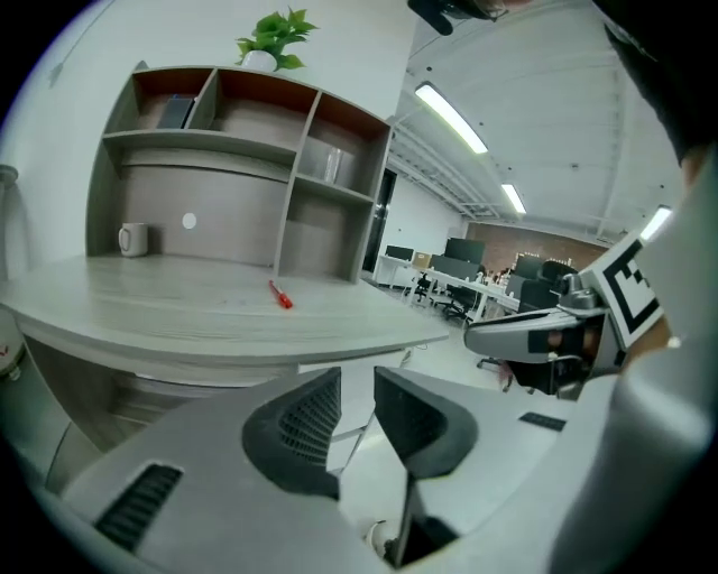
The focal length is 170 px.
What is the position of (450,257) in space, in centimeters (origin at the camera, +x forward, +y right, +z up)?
(239.2, 141.5, 44.9)

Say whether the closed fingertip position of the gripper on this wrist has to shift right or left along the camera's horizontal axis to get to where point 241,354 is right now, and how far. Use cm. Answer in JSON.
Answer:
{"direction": "left", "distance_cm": 12.2}

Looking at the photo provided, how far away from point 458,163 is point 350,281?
11.419 feet

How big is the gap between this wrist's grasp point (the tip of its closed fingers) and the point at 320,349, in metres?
0.09

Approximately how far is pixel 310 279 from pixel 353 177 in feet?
1.34

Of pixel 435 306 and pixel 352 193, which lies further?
pixel 435 306

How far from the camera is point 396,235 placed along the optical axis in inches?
149.62

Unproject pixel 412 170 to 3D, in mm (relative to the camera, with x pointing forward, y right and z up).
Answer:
(3031, 1121, 2411)

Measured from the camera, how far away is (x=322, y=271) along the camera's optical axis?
0.62m

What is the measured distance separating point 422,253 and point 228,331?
2858 millimetres

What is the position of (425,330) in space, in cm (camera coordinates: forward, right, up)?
(30.8, 13.0, -8.5)

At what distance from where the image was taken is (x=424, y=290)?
3559 mm

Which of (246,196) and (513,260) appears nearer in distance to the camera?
(246,196)

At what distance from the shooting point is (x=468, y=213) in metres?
4.21

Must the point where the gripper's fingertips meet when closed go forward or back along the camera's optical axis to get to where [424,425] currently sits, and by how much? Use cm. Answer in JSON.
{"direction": "back", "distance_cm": 4.6}

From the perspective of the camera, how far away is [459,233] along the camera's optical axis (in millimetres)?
4648

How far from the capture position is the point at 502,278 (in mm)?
1724

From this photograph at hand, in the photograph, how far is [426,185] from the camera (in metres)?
3.44

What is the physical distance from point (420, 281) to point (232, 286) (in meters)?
3.54

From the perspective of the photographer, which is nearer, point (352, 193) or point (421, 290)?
point (352, 193)

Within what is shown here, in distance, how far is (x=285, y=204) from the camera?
380mm

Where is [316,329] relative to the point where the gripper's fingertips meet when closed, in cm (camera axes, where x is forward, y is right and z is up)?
(11.8, -6.6, -0.6)

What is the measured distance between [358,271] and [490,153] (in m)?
3.24

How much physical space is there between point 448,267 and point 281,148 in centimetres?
249.9

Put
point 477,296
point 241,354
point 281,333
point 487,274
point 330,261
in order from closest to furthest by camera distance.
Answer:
point 241,354 < point 281,333 < point 330,261 < point 487,274 < point 477,296

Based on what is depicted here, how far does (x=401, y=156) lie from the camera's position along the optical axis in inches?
112.49

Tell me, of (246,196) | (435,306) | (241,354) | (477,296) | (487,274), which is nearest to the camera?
(241,354)
